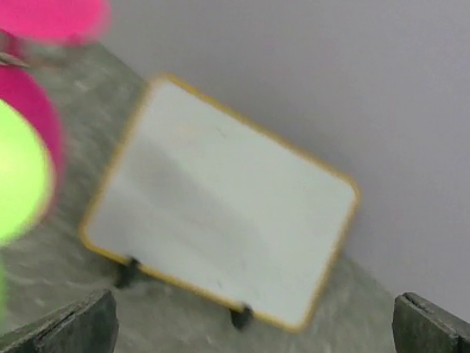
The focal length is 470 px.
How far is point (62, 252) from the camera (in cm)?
51.3
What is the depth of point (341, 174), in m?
0.612
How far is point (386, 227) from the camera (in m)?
0.684
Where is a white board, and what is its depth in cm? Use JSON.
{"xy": [224, 212], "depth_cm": 55.7}
